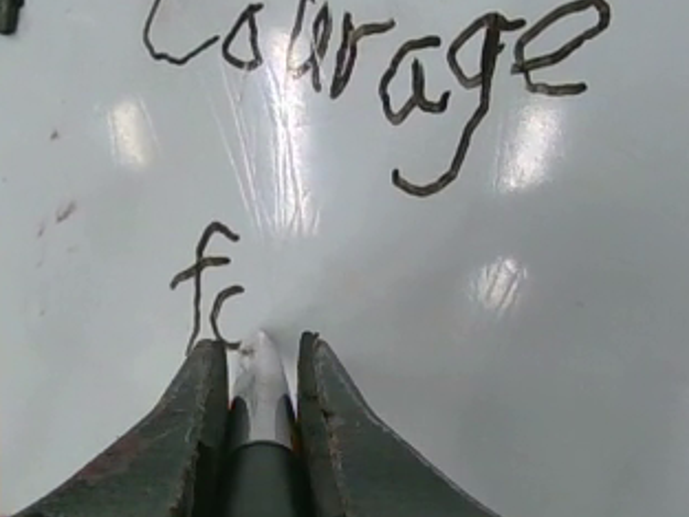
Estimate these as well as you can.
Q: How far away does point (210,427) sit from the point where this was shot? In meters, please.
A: 0.107 m
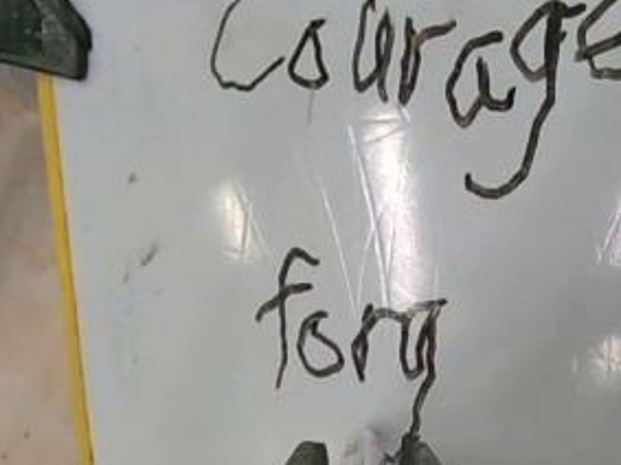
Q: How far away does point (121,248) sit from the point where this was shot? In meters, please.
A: 0.275 m
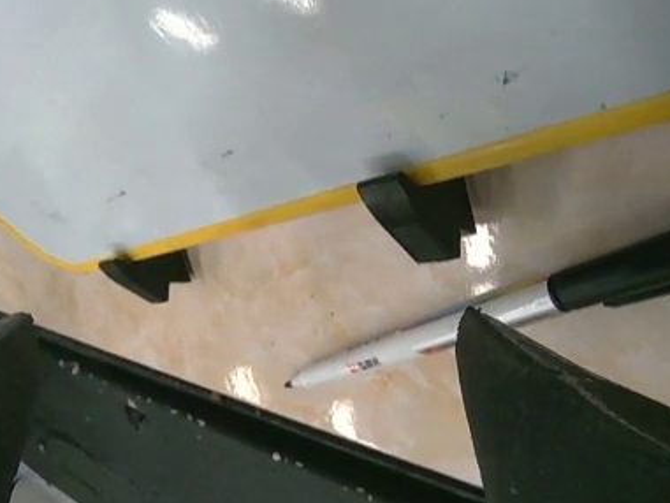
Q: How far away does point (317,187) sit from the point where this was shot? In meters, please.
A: 0.192 m
